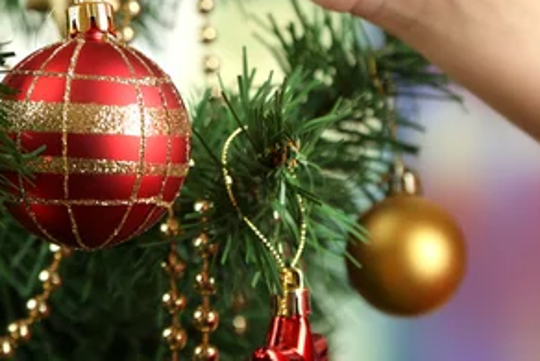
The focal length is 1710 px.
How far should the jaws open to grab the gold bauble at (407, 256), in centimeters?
4.3 cm.

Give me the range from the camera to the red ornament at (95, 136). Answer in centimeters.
50.4 cm.

